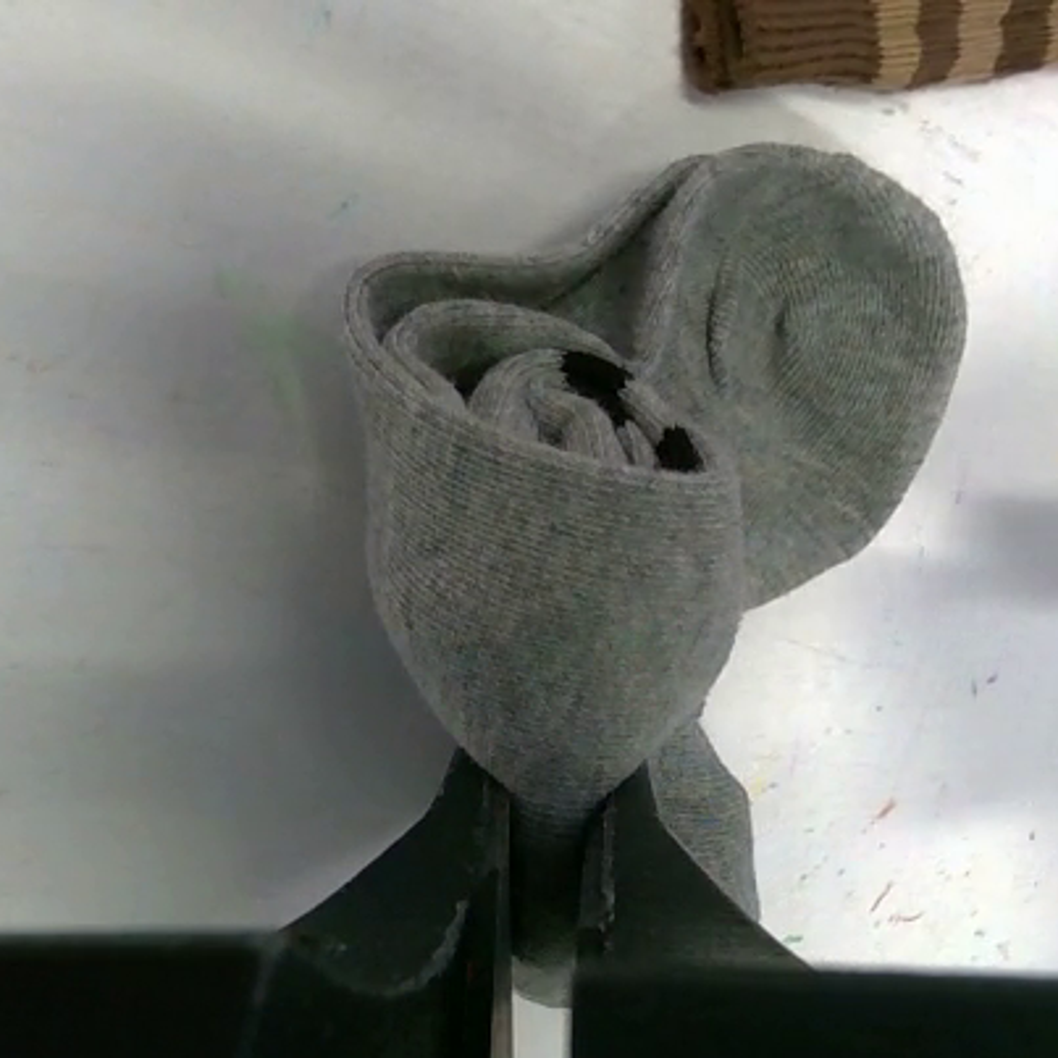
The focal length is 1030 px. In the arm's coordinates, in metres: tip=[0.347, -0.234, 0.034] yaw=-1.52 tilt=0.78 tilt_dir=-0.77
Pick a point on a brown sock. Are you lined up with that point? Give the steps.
Brown sock: pixel (739, 40)
Going straight down, the gripper lands at: (484, 696)
Gap right in the picture ≈ 0.035 m
Gap up in the picture ≈ 0.095 m
Picture right, in the arm's axes = (cos(yaw), sin(yaw)) = (cos(-1.52), sin(-1.52)) = (0.051, -0.999)
Picture up, in the arm's axes = (-sin(yaw), cos(yaw)) = (0.999, 0.051)
Move = gap right · picture right + gap up · picture up = 0.035 · (0.051, -0.999) + 0.095 · (0.999, 0.051) = (0.097, -0.030) m
Goal = tip + move = (0.347, -0.234) + (0.097, -0.030) = (0.444, -0.264) m
Length of the move = √(0.097² + (-0.030)²) = 0.102 m
Lined up (within 0.02 m)? 0.102 ≥ 0.02, so no
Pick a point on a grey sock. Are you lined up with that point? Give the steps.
Grey sock: pixel (634, 431)
Going straight down, the gripper lands at: (484, 696)
Gap right in the picture ≈ -0.001 m
Gap up in the picture ≈ 0.049 m
Picture right, in the arm's axes = (cos(yaw), sin(yaw)) = (cos(-1.52), sin(-1.52)) = (0.051, -0.999)
Picture up, in the arm's axes = (-sin(yaw), cos(yaw)) = (0.999, 0.051)
Move = gap right · picture right + gap up · picture up = -0.001 · (0.051, -0.999) + 0.049 · (0.999, 0.051) = (0.049, 0.003) m
Goal = tip + move = (0.347, -0.234) + (0.049, 0.003) = (0.396, -0.231) m
Length of the move = √(0.049² + 0.003²) = 0.049 m
Lined up (within 0.02 m)? 0.049 ≥ 0.02, so no
